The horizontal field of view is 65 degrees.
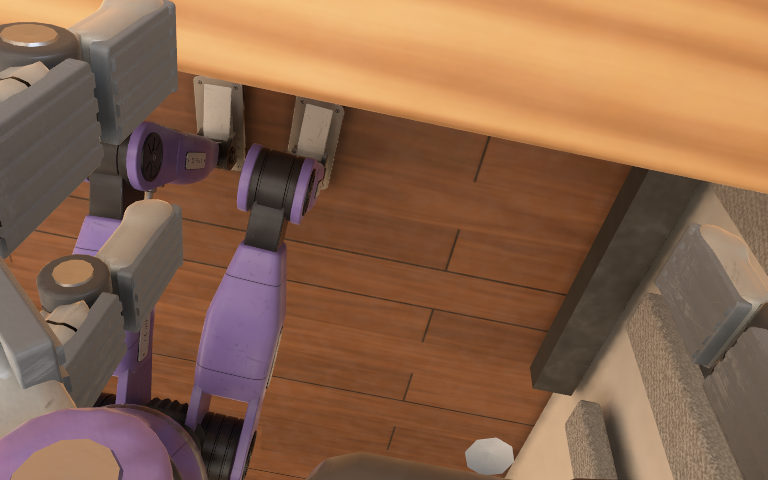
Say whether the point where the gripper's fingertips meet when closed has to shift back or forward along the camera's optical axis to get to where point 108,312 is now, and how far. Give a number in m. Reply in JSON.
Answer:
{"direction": "back", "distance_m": 0.024}

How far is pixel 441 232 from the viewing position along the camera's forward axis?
4.526ft

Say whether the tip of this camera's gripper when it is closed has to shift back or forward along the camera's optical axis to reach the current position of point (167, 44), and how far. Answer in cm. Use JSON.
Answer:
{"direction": "back", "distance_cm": 2.6}

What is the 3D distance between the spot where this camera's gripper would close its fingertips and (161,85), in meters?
0.069

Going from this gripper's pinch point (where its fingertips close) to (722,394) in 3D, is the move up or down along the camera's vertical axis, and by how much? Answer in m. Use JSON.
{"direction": "down", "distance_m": 0.042}

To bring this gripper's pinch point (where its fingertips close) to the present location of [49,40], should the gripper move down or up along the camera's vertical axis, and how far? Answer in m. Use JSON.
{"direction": "up", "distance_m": 0.023}

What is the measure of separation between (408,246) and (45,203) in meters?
1.324

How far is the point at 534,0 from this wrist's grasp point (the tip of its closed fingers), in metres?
0.251

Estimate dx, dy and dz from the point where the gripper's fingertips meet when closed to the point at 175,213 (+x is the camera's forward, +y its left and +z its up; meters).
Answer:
(0.005, 0.067, -0.003)

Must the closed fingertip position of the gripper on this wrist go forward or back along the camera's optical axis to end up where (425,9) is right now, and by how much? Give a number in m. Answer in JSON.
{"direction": "forward", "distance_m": 0.208}

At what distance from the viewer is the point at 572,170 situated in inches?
49.25

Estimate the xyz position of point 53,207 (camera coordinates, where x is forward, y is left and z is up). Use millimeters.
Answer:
(98, 54, 5)

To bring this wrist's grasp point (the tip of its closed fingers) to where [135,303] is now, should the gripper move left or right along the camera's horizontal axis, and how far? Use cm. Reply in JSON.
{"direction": "left", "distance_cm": 7.1}

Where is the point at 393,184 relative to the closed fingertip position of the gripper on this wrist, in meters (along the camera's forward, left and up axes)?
(1.159, -0.009, 0.112)

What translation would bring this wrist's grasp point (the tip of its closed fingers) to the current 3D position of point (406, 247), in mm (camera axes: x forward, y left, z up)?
(1262, -42, -28)

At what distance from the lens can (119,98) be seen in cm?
11.3

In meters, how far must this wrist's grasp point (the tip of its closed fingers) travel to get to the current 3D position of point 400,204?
1.192

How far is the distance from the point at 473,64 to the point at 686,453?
769 millimetres

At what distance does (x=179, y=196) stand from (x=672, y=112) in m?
1.199

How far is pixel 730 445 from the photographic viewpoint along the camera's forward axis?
12.0cm
